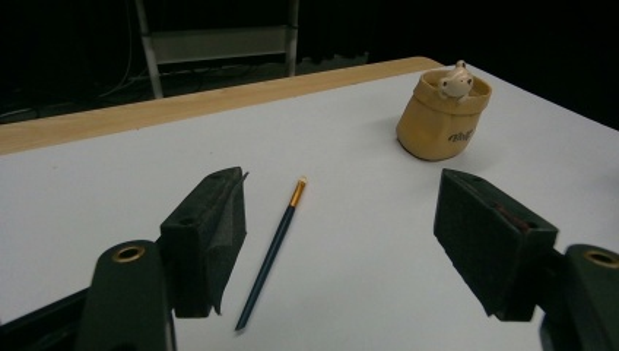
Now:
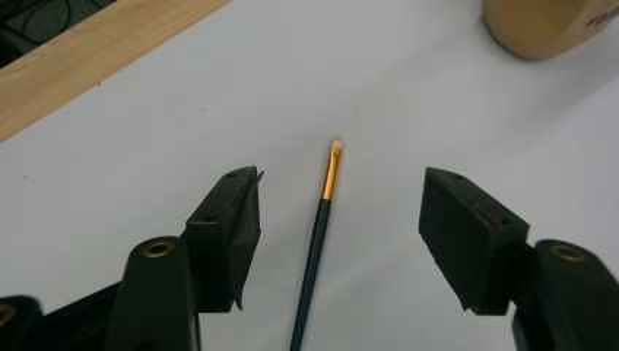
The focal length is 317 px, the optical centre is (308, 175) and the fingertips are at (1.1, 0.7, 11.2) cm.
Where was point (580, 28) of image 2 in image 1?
[446, 140]
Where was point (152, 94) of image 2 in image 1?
[176, 140]
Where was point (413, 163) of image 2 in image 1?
[356, 202]
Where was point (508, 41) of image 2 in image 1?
[411, 149]
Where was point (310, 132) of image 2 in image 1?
[284, 173]
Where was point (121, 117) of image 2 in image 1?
[148, 148]
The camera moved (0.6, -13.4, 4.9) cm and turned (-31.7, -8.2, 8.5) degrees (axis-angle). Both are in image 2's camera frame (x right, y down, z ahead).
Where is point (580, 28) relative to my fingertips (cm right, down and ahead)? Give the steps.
Same point in image 1: (446, 140)
Lens distortion: small
Without the rotation = (446, 140) rotated by (31.7, 8.2, -8.5) degrees = (532, -124)
Parallax in y = -124 - 28 = -152 px
Pixels from centre = -124 - 175 = -299 px
Depth = (focal length * move down - pixels from centre * move ahead) / parallax = (317 * (-13.4) - (-299) * 4.9) / (-152) = (-4247.8 - (-1465.1)) / (-152) = -2782.7 / (-152) = 18.3 cm
Right of the camera = (x - centre x) * depth / focal length = (580 - 308) * 18.3 / 317 = 15.7 cm
Down from the camera = (y - centre y) * depth / focal length = (28 - 175) * 18.3 / 317 = -8.5 cm
Offset = (right, down, depth) - fingertips = (15.7, -8.5, 18.3) - (1.1, 0.7, 11.2) = (14.6, -9.2, 7.1) cm
Would the fingertips close on that exact spot? no
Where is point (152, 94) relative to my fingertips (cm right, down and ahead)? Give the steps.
Same point in image 1: (176, 140)
Lens distortion: small
Without the rotation = (176, 140) rotated by (31.7, 8.2, -8.5) degrees = (185, -40)
Parallax in y = -40 - 94 = -134 px
Pixels from centre = -40 - 175 = -215 px
Depth = (focal length * move down - pixels from centre * move ahead) / parallax = (317 * (-13.4) - (-215) * 4.9) / (-134) = (-4247.8 - (-1053.5)) / (-134) = -3194.3 / (-134) = 23.8 cm
Right of the camera = (x - centre x) * depth / focal length = (152 - 308) * 23.8 / 317 = -11.7 cm
Down from the camera = (y - centre y) * depth / focal length = (94 - 175) * 23.8 / 317 = -6.1 cm
Offset = (right, down, depth) - fingertips = (-11.7, -6.1, 23.8) - (1.1, 0.7, 11.2) = (-12.8, -6.8, 12.6) cm
Would the fingertips close on that exact spot? no
